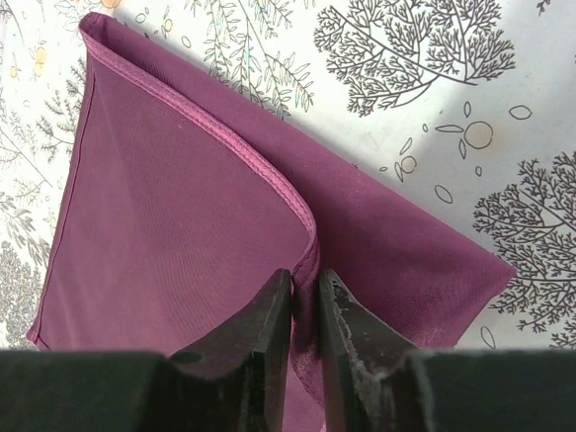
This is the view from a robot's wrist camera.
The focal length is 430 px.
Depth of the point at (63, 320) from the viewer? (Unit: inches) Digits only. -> 11.9
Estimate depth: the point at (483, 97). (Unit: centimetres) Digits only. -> 13.7
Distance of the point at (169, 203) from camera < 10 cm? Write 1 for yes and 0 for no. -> 0
